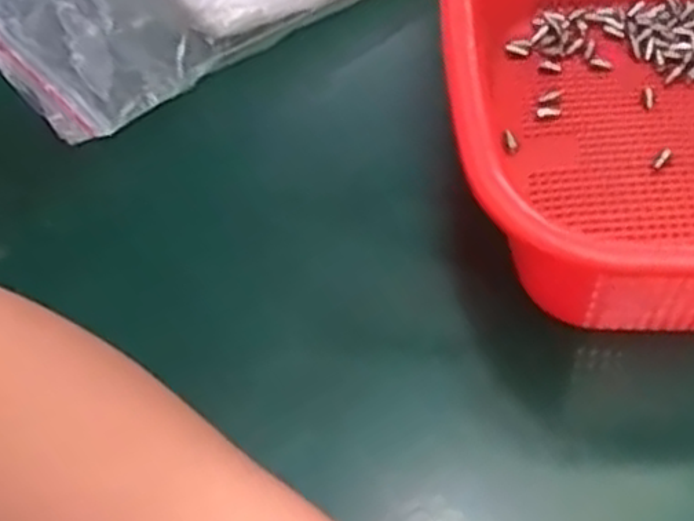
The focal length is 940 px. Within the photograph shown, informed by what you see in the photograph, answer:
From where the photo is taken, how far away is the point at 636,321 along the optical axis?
325 mm

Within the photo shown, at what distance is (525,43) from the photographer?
1.308 feet

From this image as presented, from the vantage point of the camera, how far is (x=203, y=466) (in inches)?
10.53

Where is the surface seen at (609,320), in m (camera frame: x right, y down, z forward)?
(0.094, 0.021, 0.323)

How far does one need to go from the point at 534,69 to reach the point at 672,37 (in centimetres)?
6.2

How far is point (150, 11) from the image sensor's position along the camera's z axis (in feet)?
1.416

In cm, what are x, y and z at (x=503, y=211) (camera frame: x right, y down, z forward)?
(4.6, -1.4, 27.3)

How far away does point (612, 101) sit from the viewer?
1.232 ft

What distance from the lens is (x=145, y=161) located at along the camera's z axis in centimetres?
39.8

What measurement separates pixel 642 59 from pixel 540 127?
5.7 centimetres

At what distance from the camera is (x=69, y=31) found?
1.428ft

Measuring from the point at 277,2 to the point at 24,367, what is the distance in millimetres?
205

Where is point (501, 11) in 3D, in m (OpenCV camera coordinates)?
(0.067, -0.105, 0.398)

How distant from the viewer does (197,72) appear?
41.1 cm

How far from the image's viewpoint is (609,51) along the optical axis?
394mm
